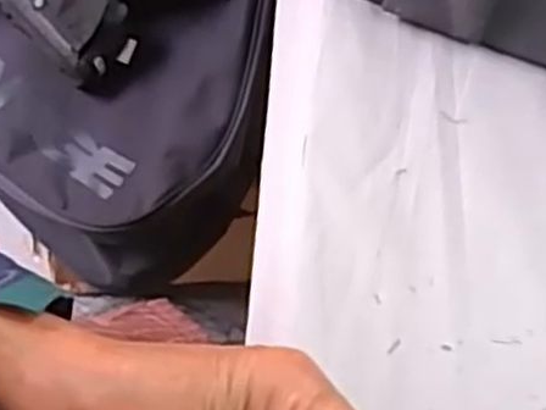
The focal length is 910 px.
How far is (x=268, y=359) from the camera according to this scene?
26.4 centimetres

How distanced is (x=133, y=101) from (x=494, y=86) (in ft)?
1.54

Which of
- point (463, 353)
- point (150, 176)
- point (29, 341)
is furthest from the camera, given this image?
point (150, 176)

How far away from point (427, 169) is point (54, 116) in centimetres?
51.1

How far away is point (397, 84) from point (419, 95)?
1.2 centimetres

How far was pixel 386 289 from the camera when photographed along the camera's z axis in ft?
1.32

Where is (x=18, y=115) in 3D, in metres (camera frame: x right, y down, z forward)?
(-0.247, -0.087, 0.864)

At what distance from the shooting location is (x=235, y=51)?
88.1 cm

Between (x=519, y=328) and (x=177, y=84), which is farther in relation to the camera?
(x=177, y=84)

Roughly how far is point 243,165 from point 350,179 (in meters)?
0.46

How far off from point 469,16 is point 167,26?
0.49 m

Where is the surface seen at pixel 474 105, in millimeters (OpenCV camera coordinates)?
(99, -49, 455)

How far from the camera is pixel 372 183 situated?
42.9 cm

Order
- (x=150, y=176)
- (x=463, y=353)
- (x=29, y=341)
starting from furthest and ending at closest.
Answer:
(x=150, y=176), (x=463, y=353), (x=29, y=341)

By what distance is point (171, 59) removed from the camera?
884mm

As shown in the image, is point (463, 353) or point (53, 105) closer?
point (463, 353)

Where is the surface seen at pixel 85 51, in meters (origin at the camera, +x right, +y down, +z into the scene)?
(-0.178, -0.145, 0.849)

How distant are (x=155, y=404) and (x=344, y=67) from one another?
249mm

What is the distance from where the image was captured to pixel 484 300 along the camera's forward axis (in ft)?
1.32

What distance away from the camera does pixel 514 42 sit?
0.47m

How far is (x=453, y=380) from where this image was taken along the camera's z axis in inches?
15.21

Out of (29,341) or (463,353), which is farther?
(463,353)

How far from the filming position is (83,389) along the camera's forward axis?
26.0cm
